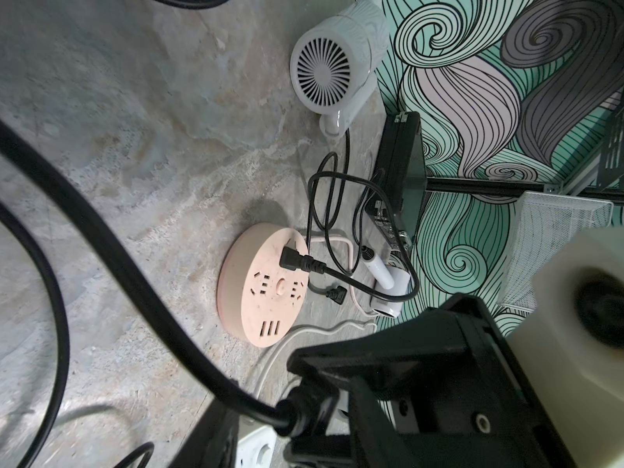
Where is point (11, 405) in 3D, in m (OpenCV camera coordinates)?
(-0.142, 0.075, 0.112)

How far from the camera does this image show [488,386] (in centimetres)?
10.9

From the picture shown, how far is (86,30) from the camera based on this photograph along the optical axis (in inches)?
4.68

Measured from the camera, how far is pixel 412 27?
1.404ft

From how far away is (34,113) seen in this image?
0.107m

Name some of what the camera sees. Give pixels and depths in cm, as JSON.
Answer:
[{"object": "plug", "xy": [291, 415], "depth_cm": 9.1}]

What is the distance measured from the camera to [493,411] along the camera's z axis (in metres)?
0.105

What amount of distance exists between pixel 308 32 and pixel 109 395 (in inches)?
11.48

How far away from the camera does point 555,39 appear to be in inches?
15.94

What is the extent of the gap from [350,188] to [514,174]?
1.809 ft

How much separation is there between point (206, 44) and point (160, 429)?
0.261 metres

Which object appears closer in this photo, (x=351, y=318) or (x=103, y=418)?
(x=103, y=418)

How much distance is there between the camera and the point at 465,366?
0.120 meters

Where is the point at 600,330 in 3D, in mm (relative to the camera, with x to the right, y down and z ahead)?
(81, 25, 80)

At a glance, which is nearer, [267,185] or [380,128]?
[267,185]

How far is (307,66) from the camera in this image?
0.803 feet

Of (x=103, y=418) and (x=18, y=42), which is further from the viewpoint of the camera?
(x=103, y=418)

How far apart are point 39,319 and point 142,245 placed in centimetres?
5.7
